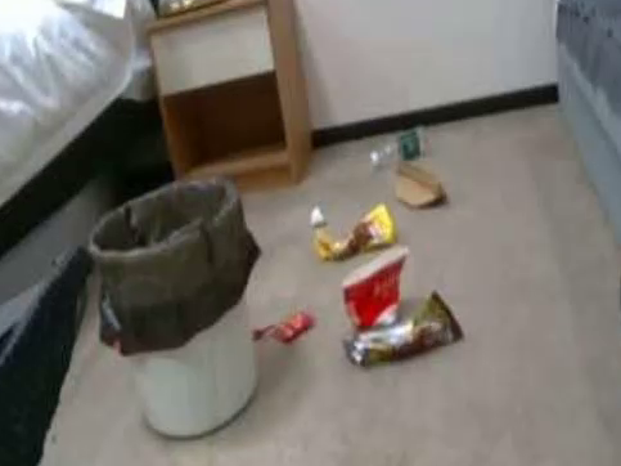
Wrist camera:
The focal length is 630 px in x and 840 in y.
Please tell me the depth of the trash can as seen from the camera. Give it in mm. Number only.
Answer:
911
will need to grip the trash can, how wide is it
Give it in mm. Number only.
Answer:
232
